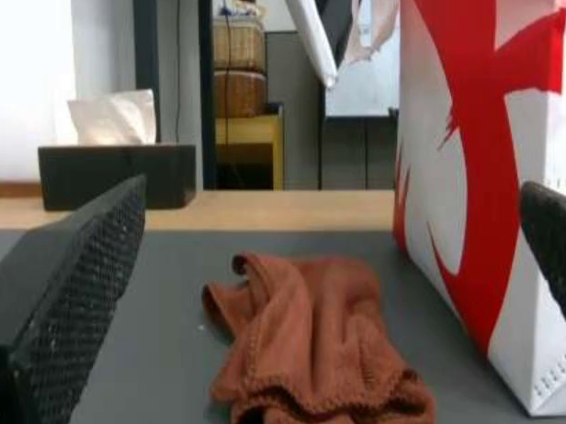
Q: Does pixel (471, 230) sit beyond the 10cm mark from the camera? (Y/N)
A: Y
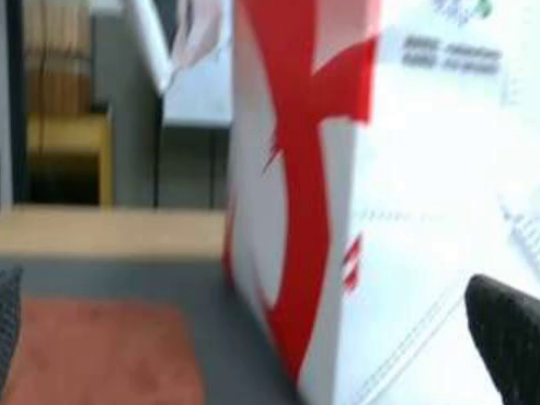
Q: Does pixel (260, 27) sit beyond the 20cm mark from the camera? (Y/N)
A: Y
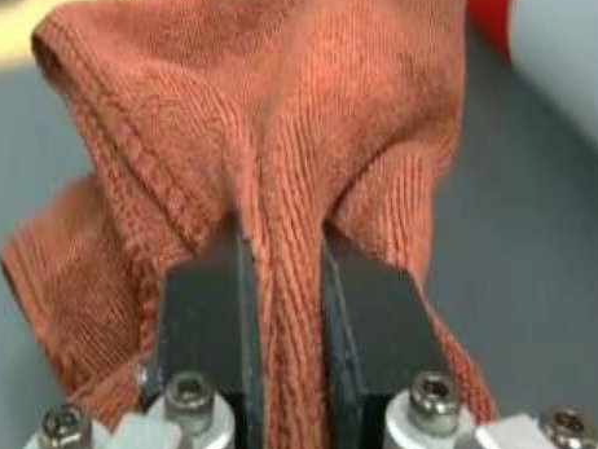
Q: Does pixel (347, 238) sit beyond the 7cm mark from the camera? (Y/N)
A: Y
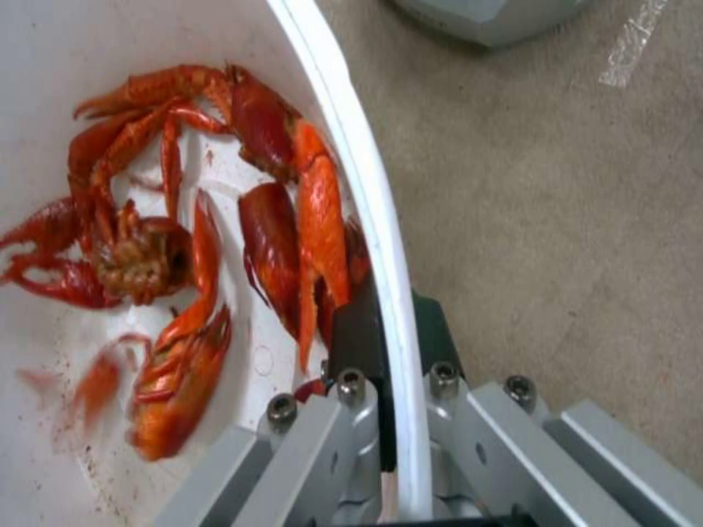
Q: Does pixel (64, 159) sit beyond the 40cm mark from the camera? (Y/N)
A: N
